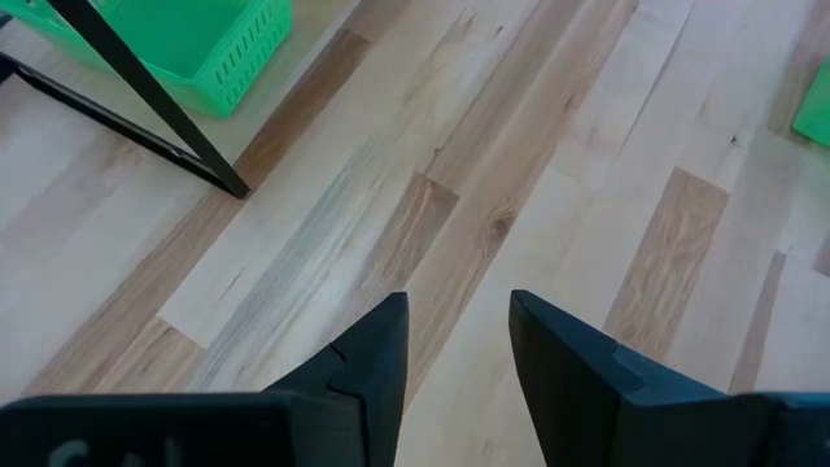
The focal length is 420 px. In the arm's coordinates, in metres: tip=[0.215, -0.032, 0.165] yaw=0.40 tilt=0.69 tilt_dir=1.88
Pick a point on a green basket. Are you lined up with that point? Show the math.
Green basket: pixel (183, 30)
Spot straight below the gripper: (415, 356)
Gap right in the image ≈ -0.181 m
Gap up in the image ≈ 0.237 m
Image right, in the arm's axes = (cos(yaw), sin(yaw)) = (cos(0.40), sin(0.40)) = (0.921, 0.389)
Image up, in the arm's axes = (-sin(yaw), cos(yaw)) = (-0.389, 0.921)
Move = gap right × image right + gap up × image up = -0.181 × (0.921, 0.389) + 0.237 × (-0.389, 0.921) = (-0.259, 0.148) m
New position = tip + move = (0.215, -0.032) + (-0.259, 0.148) = (-0.044, 0.116) m
Length of the move = √((-0.259)² + 0.148²) = 0.298 m
Lined up (within 0.02 m)? 0.298 ≥ 0.02, so no
